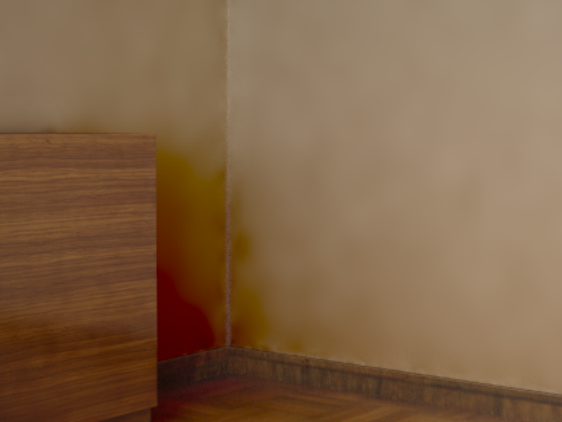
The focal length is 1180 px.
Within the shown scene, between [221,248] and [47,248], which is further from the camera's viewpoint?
[221,248]

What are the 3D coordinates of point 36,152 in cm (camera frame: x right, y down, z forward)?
(-65, -16, 320)

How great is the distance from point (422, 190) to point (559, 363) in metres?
0.72

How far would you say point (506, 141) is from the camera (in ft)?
12.0

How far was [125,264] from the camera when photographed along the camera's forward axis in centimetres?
346

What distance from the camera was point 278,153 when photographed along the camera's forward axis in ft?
14.0

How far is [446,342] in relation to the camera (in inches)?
152

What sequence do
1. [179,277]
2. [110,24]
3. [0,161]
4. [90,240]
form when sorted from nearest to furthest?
[0,161]
[90,240]
[110,24]
[179,277]

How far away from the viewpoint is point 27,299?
320 cm

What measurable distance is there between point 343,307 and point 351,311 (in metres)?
0.04

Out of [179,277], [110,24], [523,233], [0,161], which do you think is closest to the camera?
[0,161]

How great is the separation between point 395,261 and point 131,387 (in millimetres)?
995

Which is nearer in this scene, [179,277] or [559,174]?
[559,174]

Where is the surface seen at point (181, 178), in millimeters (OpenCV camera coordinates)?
(-351, -116, 4242)

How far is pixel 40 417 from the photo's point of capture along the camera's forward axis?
3.26m

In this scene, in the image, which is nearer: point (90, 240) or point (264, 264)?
point (90, 240)

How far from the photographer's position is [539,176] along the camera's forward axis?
3595 millimetres

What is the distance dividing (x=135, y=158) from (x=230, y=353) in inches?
48.2

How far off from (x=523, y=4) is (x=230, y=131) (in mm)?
1285

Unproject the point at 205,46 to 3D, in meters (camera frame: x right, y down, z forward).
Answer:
(-0.27, -0.60, 4.30)

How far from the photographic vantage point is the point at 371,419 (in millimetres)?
3721

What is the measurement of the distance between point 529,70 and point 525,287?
2.21ft

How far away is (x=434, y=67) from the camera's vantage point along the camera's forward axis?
3818mm
